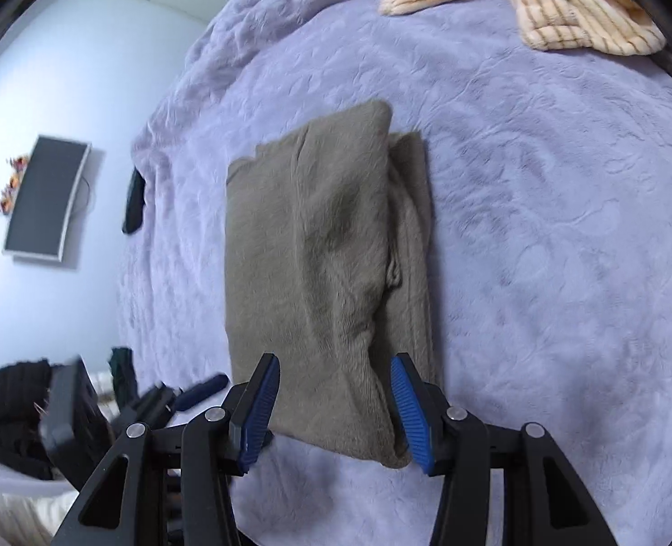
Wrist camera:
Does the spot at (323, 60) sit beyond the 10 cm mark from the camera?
Yes.

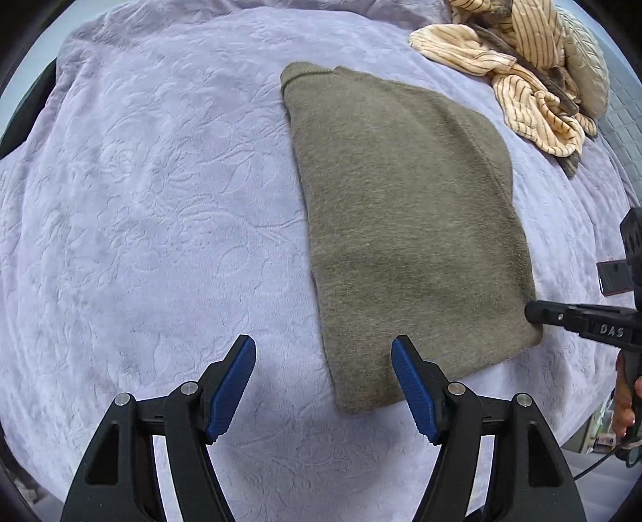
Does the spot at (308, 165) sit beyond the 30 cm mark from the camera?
No.

